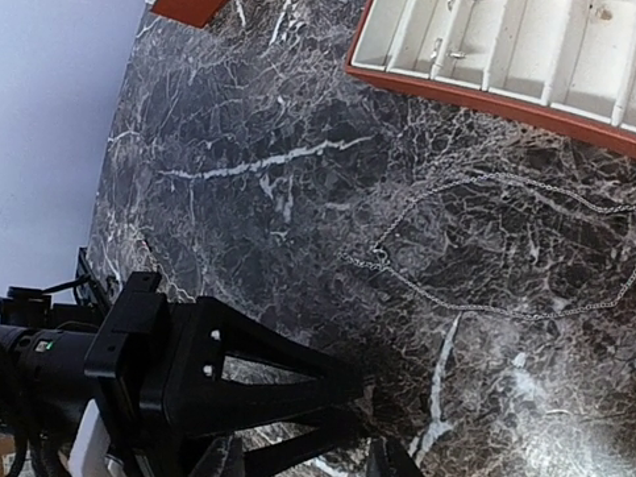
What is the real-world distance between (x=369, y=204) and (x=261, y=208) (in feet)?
0.299

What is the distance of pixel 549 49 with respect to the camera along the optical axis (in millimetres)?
141

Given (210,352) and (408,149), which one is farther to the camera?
(408,149)

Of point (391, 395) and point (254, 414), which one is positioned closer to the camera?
point (254, 414)

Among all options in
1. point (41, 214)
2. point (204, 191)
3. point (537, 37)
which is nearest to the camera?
point (537, 37)

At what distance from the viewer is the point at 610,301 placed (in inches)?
4.94

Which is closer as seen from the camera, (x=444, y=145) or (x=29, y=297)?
(x=444, y=145)

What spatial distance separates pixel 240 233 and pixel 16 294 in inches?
13.66

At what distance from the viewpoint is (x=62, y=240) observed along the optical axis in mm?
663

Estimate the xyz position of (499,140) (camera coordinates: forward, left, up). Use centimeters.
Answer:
(16.3, -7.1, 3.8)

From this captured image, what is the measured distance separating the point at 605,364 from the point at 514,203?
67 mm

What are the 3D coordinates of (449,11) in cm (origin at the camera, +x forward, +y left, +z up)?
(17.0, -5.7, 9.6)

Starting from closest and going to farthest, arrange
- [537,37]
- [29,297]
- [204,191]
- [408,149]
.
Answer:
[537,37]
[408,149]
[204,191]
[29,297]

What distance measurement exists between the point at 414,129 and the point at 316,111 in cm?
7.3

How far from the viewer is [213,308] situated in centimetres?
18.8

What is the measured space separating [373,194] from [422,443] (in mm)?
114

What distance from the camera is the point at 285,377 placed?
0.247 meters

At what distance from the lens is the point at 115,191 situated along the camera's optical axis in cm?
54.8

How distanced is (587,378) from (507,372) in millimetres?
31

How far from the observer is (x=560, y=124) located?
0.424 ft

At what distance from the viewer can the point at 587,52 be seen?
131 mm

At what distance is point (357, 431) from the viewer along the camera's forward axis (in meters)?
0.198

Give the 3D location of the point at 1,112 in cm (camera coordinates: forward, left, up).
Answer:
(54.7, 47.6, 18.8)
